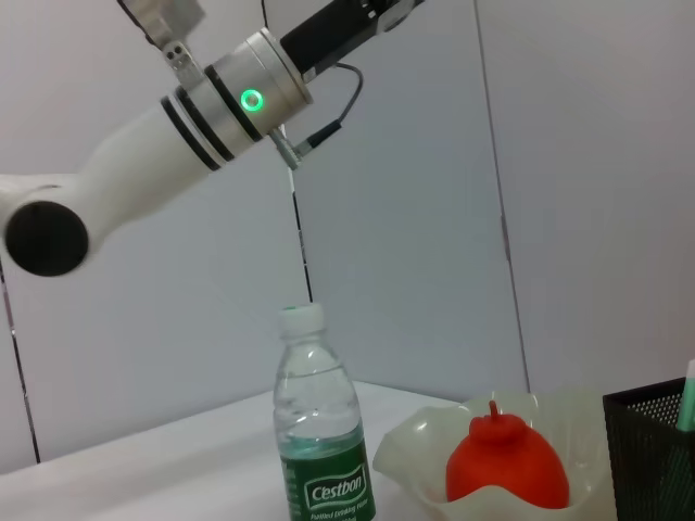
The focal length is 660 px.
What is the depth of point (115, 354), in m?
0.864
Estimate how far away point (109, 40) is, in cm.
86.2
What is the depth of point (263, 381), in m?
0.974
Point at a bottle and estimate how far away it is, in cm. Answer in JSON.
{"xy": [319, 434], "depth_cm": 42.8}
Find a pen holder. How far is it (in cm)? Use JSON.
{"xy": [653, 445], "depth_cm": 33.1}
